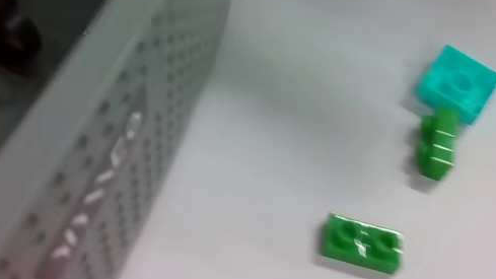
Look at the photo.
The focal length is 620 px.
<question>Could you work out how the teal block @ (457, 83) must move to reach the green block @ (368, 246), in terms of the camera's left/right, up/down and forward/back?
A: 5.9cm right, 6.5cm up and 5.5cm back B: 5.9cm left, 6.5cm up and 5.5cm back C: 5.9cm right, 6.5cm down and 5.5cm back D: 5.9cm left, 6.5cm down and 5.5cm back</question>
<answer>D: 5.9cm left, 6.5cm down and 5.5cm back</answer>
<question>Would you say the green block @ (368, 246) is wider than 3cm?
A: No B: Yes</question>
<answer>A: No</answer>
